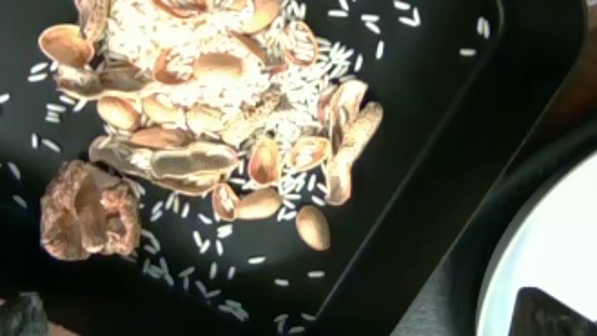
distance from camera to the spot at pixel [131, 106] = 216 millimetres.
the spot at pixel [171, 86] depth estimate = 207 millimetres.
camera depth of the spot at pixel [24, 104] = 215 millimetres.
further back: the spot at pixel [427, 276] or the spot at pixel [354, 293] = The spot at pixel [354, 293].
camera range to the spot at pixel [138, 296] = 238 millimetres.
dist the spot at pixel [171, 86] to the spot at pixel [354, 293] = 112 millimetres.
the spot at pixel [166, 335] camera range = 228 millimetres.
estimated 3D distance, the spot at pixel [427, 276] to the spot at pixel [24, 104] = 159 millimetres.
